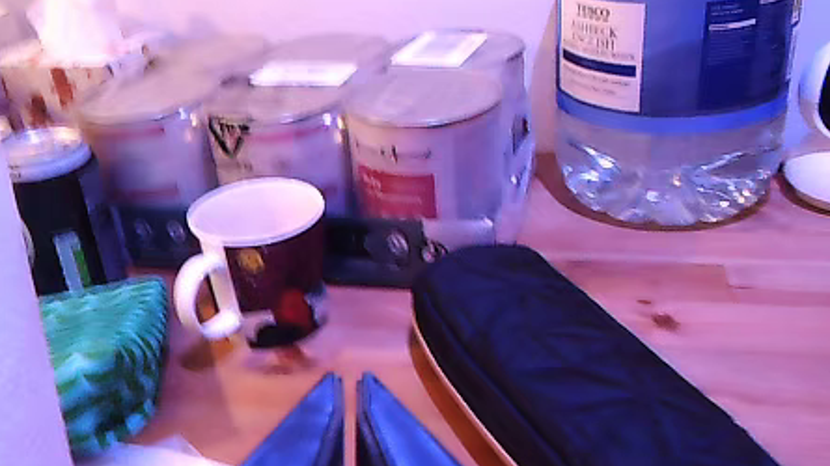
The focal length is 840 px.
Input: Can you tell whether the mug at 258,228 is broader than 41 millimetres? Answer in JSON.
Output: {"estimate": true}
